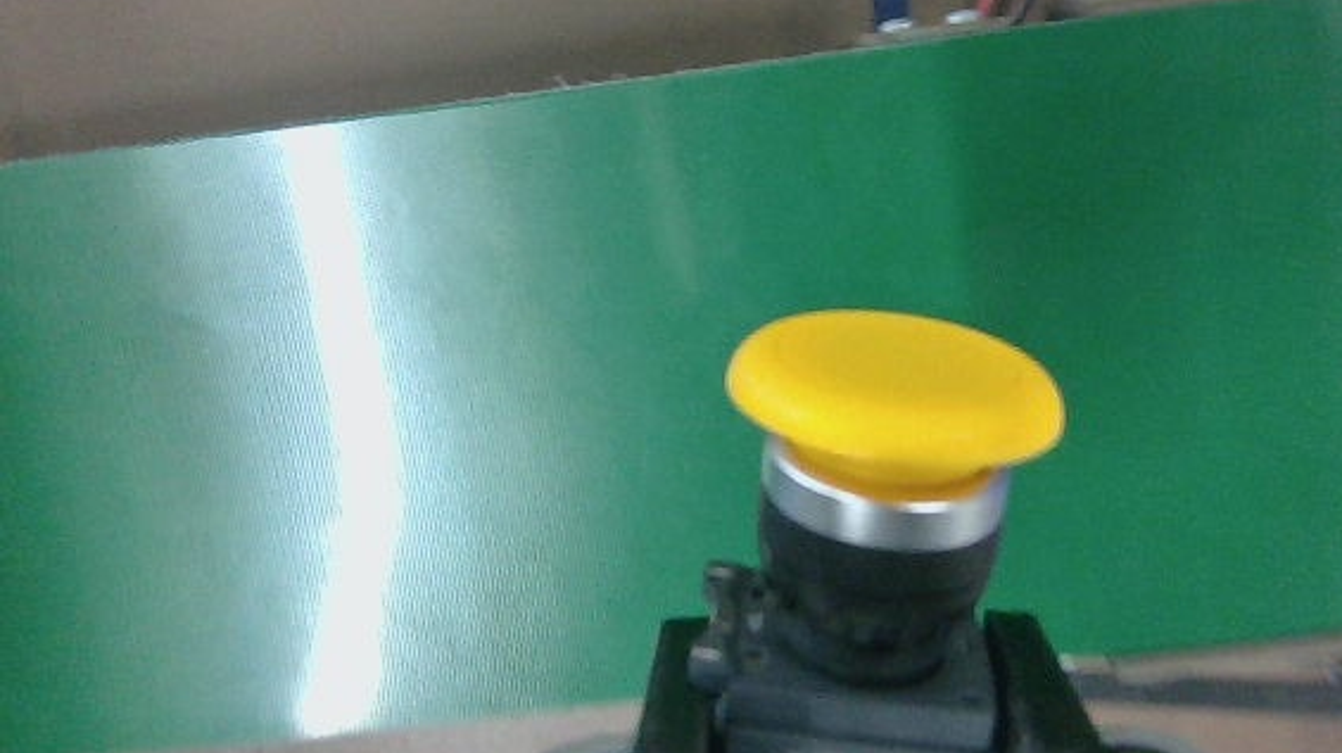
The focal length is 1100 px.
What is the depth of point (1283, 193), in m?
0.240
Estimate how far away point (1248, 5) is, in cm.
23.2
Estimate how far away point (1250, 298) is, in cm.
24.5
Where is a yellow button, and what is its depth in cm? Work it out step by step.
Position in the image: (899, 407)
Opposite edges: (739, 406), (1062, 406)
Apparent span = 1062 - 739 = 323 px
True span ≈ 4.1 cm
Depth = focal length * true span / apparent span = 1100 * 4.1 / 323 = 14.0 cm
